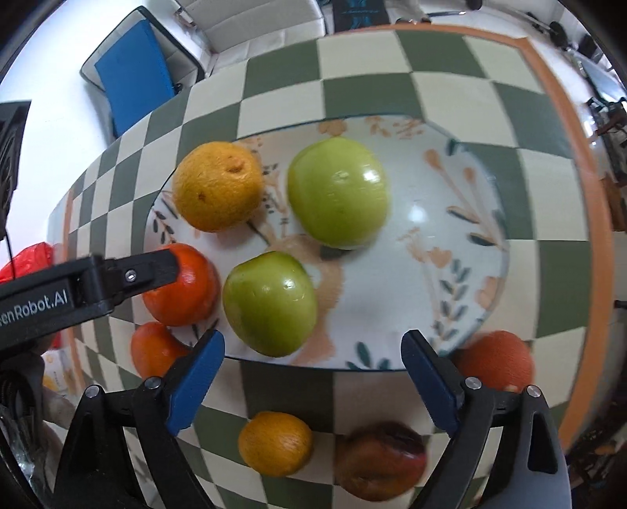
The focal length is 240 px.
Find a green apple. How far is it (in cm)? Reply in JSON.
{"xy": [269, 294], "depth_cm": 11.2}
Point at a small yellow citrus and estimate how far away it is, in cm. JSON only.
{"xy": [275, 442], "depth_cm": 12.6}
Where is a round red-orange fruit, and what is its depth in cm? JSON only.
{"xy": [181, 303], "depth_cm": 13.8}
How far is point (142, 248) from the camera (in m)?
0.217
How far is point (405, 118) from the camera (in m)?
0.120
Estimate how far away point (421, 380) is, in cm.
8.5
